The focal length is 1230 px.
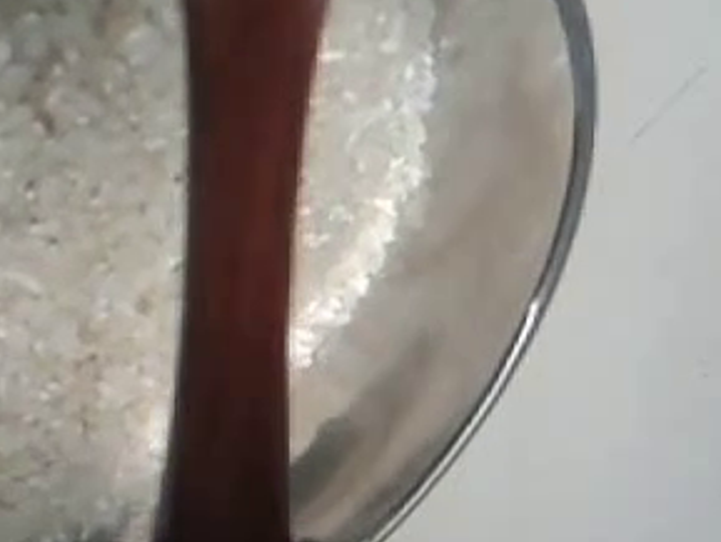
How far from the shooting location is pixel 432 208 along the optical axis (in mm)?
195

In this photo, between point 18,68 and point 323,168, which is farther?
point 323,168

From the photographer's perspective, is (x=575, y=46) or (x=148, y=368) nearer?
(x=575, y=46)

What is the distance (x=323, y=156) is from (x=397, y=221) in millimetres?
24

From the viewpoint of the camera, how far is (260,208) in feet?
0.29

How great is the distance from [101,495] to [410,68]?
0.08 m

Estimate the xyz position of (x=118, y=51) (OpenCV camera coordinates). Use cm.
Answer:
(-3.0, -2.7, 14.9)

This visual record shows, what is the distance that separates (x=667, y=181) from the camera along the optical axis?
0.32m

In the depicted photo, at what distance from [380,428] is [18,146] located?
8.0cm

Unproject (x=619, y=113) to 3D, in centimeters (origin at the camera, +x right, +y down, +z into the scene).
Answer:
(5.8, -3.5, 28.7)

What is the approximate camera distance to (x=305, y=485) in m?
0.20

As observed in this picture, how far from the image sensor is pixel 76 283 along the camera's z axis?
175mm

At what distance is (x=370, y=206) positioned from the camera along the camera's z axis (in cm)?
19.1

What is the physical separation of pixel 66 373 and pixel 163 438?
20mm

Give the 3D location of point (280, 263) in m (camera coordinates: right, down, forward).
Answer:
(-0.006, -0.001, 0.093)

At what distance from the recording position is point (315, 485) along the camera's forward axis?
20.3 cm

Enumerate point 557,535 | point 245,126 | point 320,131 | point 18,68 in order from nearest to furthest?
point 245,126
point 18,68
point 320,131
point 557,535

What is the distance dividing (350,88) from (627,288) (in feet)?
0.59

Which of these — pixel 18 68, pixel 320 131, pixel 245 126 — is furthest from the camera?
pixel 320 131

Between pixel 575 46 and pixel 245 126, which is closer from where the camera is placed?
pixel 245 126

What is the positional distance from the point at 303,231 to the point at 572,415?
192mm

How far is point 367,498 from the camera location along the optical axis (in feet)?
0.66

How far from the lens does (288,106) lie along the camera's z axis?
3.44 inches
